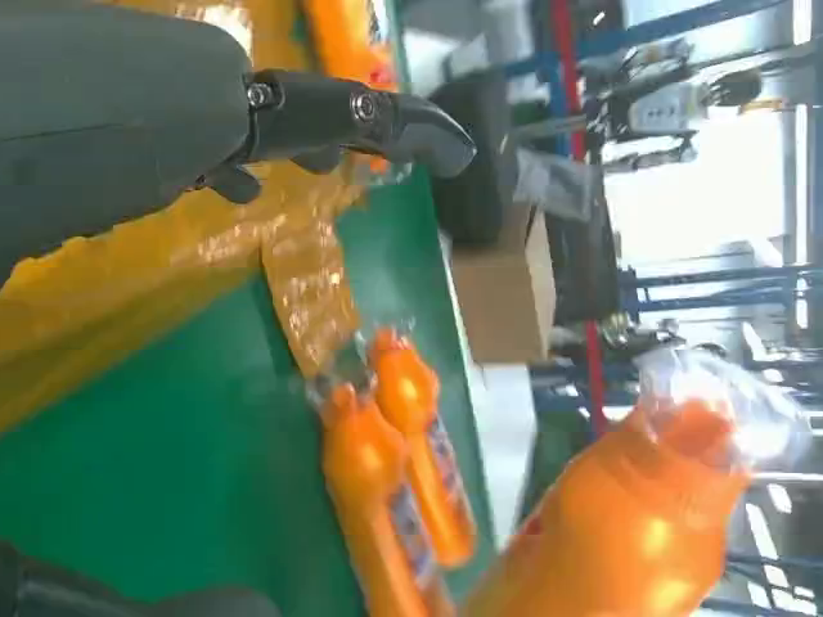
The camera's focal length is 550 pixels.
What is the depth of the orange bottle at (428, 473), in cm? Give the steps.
Physical span ≈ 25.8 cm
Edge pixels: (391, 329), (453, 567)
Span in pixels = √((453 - 391)² + (567 - 329)²) = 246 px
Distance from the camera = focal length × physical span / span in pixels = 550 × 25.8 / 246 = 57.7 cm
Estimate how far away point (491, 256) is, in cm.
83.6
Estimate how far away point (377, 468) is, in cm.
44.8
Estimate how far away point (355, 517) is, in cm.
44.4
